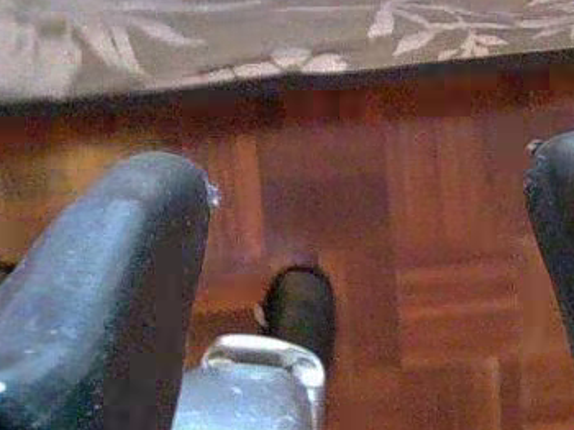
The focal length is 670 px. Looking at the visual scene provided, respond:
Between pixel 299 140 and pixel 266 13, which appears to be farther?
pixel 299 140

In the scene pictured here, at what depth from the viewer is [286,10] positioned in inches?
14.76

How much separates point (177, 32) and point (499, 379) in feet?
1.629

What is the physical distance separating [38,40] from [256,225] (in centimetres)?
33.3

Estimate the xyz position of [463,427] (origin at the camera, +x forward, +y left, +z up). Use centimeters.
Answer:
(68.4, -18.9, -22.8)

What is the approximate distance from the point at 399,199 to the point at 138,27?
36.8 centimetres

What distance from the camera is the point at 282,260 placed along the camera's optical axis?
0.684 m

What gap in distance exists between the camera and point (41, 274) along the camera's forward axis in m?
0.065

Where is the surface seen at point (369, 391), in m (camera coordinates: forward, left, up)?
(0.691, -0.088, -0.188)

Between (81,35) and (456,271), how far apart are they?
0.441 m

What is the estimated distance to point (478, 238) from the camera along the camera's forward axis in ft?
2.211

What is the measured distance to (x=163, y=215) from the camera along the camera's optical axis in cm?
7.9

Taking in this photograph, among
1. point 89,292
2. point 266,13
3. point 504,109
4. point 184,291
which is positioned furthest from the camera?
point 504,109

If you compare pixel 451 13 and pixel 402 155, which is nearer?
pixel 451 13

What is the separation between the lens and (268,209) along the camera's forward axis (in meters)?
0.686

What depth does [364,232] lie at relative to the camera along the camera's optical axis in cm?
68.3

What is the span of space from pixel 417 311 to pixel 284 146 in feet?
0.720

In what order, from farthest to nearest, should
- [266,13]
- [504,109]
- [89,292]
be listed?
[504,109]
[266,13]
[89,292]

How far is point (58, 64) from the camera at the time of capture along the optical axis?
418 millimetres

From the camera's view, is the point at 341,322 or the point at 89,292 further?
the point at 341,322

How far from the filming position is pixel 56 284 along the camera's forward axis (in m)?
0.064

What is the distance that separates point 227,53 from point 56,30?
0.315 ft

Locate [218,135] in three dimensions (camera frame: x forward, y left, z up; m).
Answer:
(0.684, 0.067, 0.080)
